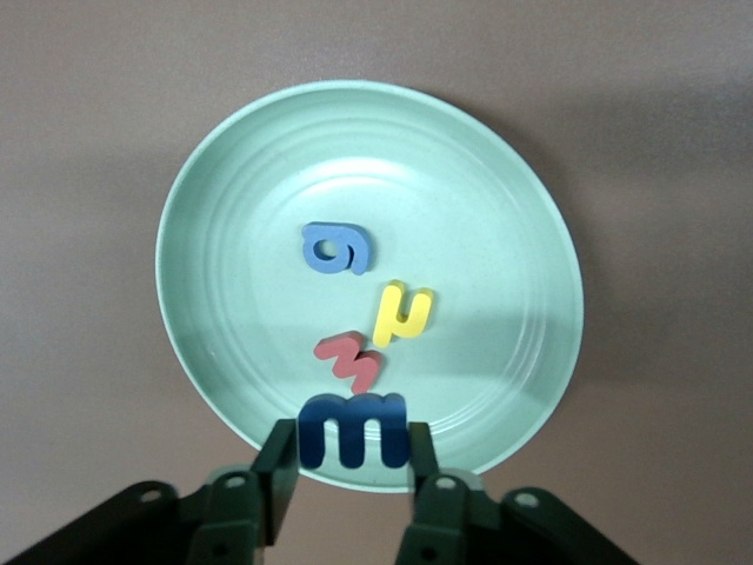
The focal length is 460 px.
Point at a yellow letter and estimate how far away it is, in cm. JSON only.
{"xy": [390, 311], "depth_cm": 21.9}
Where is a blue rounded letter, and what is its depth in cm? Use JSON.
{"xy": [335, 247], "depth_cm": 22.0}
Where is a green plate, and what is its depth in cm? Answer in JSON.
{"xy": [213, 190], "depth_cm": 21.7}
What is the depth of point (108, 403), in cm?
30.2
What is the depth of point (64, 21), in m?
0.219
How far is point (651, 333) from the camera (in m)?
0.206
